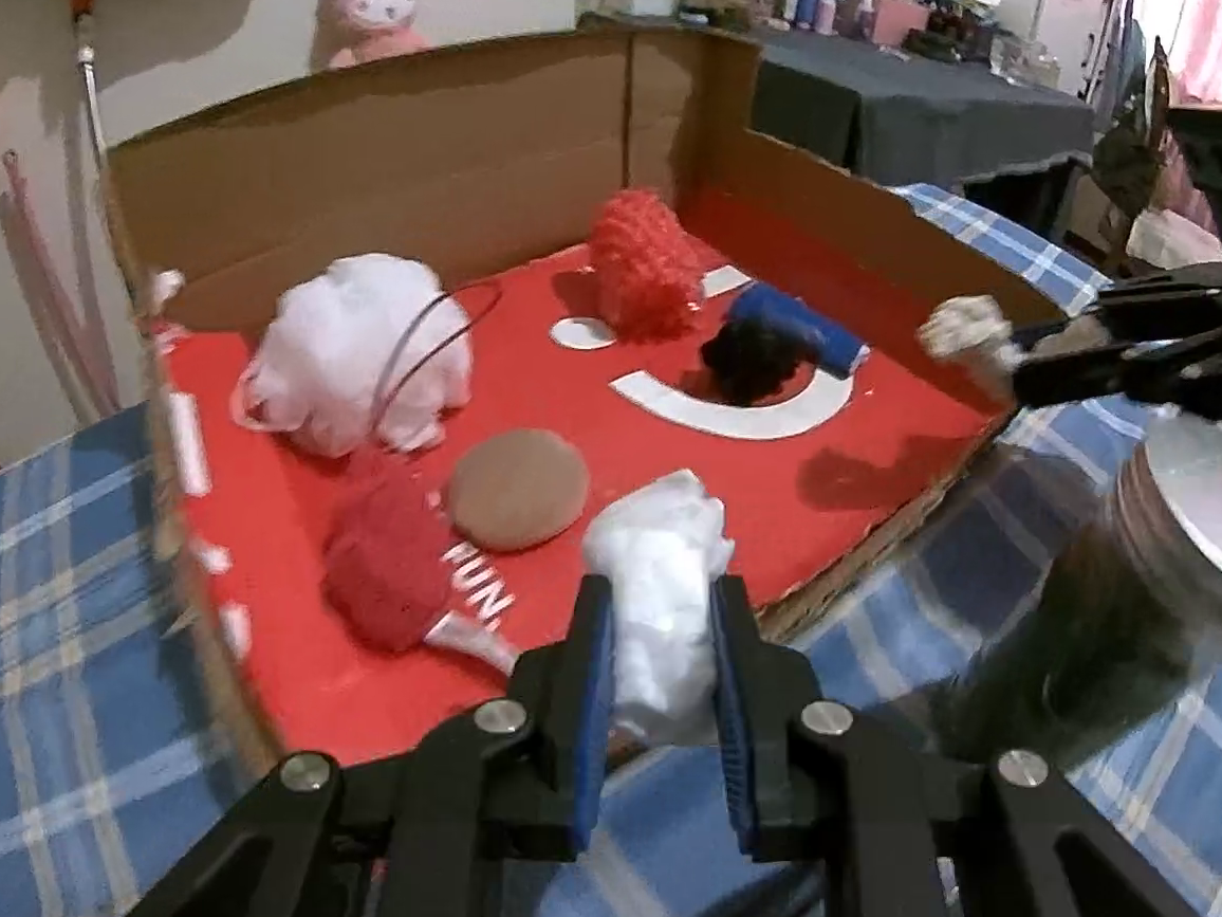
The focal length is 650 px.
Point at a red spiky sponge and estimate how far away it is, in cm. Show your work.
Position in the image: (644, 258)
Edges: (595, 274), (695, 254)
Apparent size = sqrt((695 - 595)^2 + (274 - 254)^2) = 102 px
Physical size ≈ 5.3 cm
Distance from the camera = focal length * physical size / apparent size = 650 * 5.3 / 102 = 33.8 cm
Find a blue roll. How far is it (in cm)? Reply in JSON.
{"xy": [831, 349], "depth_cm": 32.2}
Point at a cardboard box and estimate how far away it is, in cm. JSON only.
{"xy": [479, 158], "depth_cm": 31.1}
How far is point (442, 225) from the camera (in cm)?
32.0
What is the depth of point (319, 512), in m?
0.22
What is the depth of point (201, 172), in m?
0.21
